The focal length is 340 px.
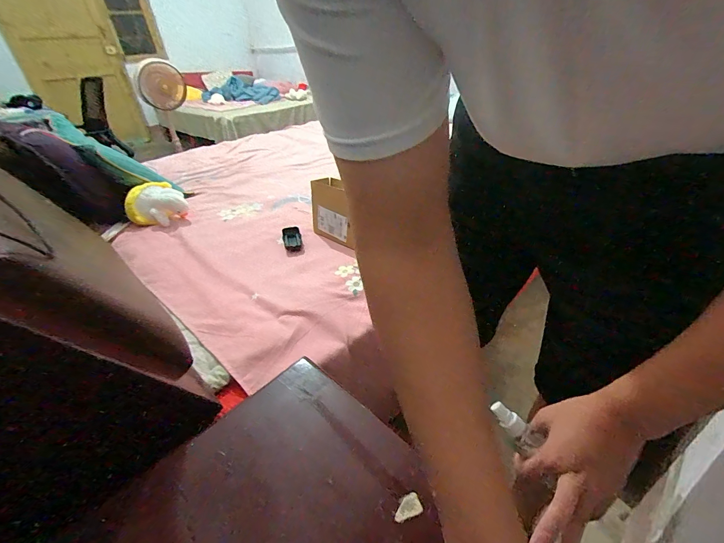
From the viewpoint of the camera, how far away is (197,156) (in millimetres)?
1513

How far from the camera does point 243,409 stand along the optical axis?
17.65 inches

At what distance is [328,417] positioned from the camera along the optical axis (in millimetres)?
424

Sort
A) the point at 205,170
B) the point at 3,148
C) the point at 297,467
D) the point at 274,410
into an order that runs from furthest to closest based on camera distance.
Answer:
the point at 205,170
the point at 3,148
the point at 274,410
the point at 297,467

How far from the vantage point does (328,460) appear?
1.295ft

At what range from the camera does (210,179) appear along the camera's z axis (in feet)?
4.354

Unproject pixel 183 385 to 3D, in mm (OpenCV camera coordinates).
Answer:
(-274, 174, 526)

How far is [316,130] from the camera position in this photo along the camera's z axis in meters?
1.818

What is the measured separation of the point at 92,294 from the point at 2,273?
174mm

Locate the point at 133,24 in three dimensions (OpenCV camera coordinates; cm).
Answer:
(-136.5, -147.6, 205.5)

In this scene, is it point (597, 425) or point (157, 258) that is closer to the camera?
point (597, 425)

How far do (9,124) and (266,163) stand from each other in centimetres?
79.1

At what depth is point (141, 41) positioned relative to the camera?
211.3 cm

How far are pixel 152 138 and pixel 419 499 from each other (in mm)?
2363

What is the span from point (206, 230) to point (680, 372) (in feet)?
3.343

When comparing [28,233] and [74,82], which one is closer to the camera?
[28,233]

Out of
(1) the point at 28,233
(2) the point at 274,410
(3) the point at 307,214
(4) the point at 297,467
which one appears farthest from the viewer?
(3) the point at 307,214

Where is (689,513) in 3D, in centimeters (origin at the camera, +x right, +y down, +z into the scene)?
(49.7, 36.8, 52.2)

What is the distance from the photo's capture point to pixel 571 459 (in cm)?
35.1

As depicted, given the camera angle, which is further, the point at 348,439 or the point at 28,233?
the point at 28,233

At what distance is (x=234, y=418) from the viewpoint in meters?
0.437

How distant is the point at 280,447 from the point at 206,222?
80.8cm

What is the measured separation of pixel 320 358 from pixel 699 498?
0.623 metres
